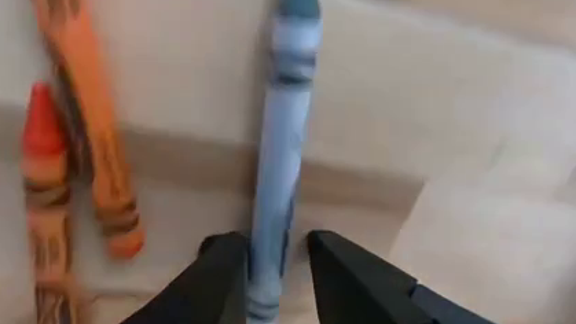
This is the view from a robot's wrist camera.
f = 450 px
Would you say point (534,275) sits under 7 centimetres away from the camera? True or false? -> false
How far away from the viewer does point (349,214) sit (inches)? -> Approximately 4.2 inches.
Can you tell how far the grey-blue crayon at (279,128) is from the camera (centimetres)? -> That's 8.6 centimetres.
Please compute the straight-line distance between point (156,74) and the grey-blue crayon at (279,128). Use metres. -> I'd say 0.025 metres.
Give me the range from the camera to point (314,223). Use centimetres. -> Estimated at 10.5 centimetres.
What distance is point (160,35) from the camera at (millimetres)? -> About 77 millimetres.
